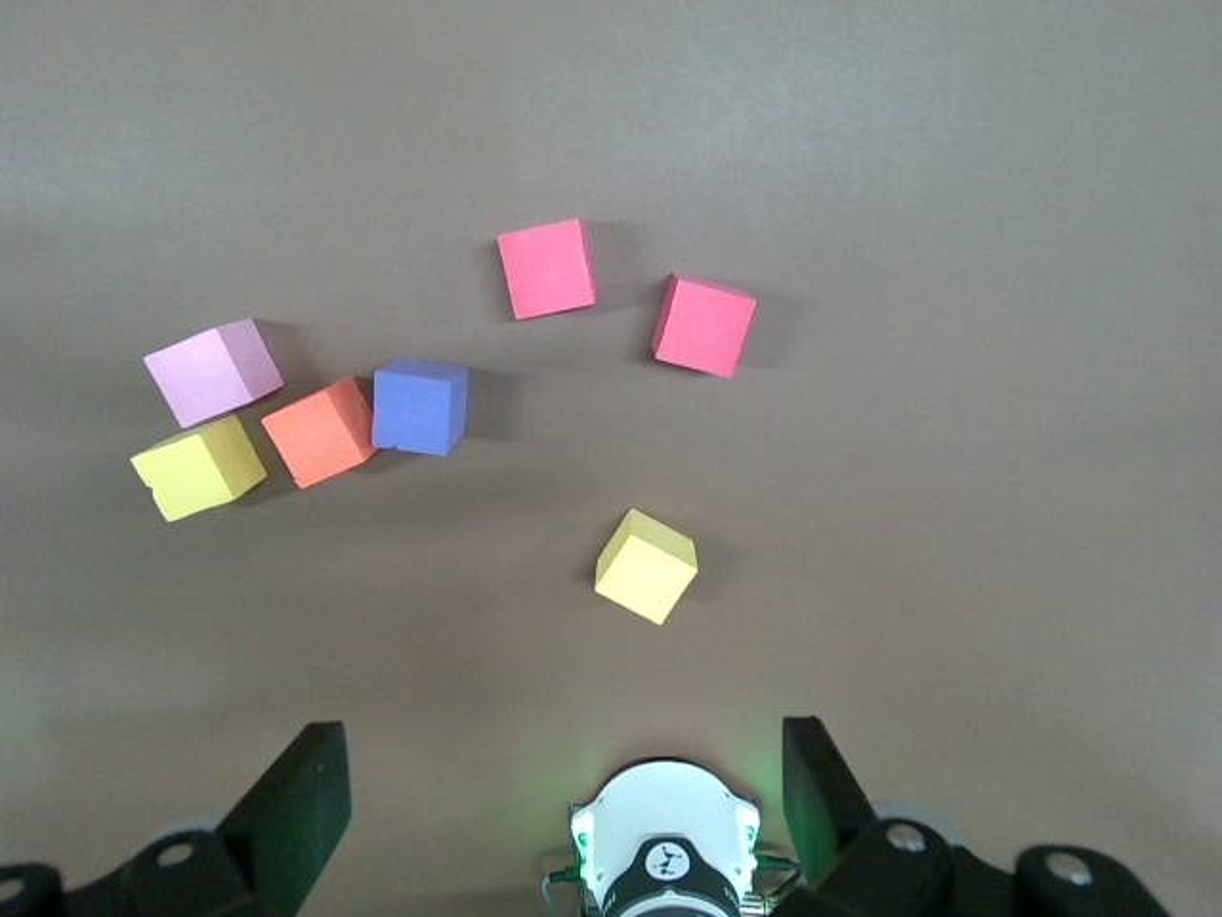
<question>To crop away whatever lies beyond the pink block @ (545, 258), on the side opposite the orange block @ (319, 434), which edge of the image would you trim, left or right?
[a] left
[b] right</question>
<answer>[b]</answer>
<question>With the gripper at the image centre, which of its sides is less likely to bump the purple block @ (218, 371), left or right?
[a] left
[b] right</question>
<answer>[b]</answer>
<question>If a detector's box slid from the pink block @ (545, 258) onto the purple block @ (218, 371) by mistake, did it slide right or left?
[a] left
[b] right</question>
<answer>[a]</answer>
